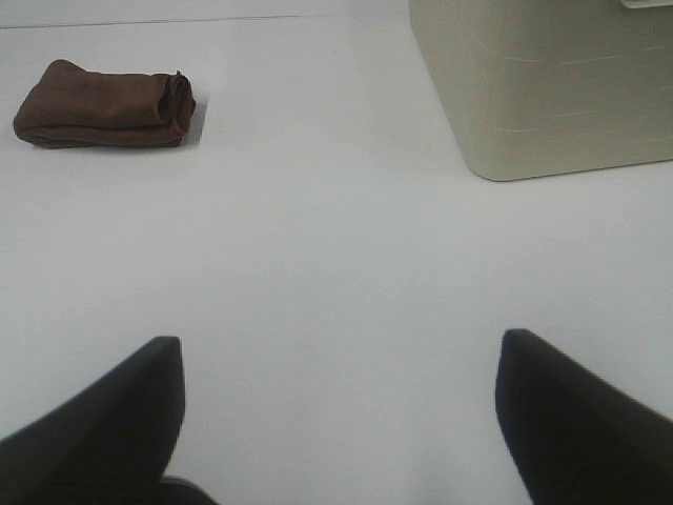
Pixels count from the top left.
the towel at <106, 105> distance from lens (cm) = 48
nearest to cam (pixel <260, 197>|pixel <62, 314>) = pixel <62, 314>
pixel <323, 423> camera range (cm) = 33
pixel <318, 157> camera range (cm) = 48
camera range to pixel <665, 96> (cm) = 38
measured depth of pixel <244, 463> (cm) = 32
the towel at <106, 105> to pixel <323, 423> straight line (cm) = 35
